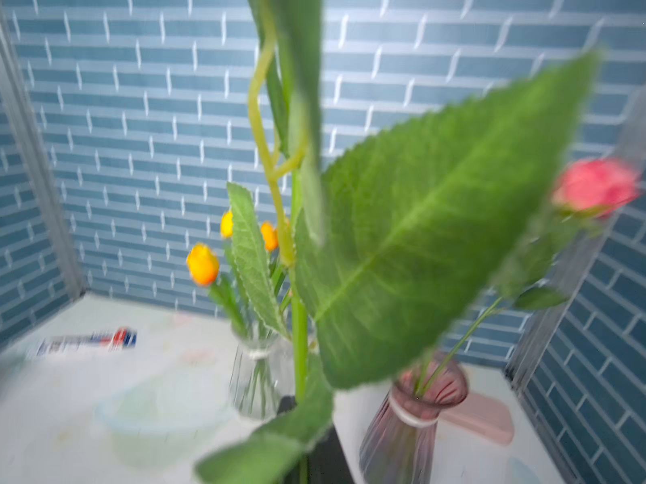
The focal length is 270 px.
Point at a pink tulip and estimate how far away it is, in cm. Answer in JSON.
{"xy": [597, 184], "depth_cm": 28.8}
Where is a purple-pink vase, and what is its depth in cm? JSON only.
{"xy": [398, 444], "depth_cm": 36.5}
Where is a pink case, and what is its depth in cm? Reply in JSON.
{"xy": [482, 414], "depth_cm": 52.3}
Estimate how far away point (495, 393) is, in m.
0.603
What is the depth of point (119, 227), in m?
0.736
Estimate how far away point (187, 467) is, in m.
0.435
